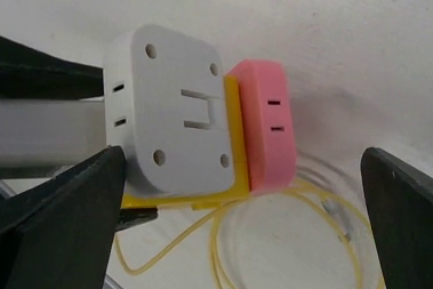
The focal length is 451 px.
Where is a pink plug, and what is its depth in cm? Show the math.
Position in the image: (264, 123)
Endpoints: (255, 59), (277, 187)
Size in pixels = √((277 − 255)² + (187 − 59)²) = 130 px
True size ≈ 5.8 cm
Distance from the camera = focal length × true size / size in pixels = 451 × 5.8 / 130 = 20.1 cm
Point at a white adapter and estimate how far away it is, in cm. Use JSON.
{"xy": [173, 111], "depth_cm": 16.9}
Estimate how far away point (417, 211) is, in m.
0.103
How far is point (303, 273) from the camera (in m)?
0.287
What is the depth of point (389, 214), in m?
0.123
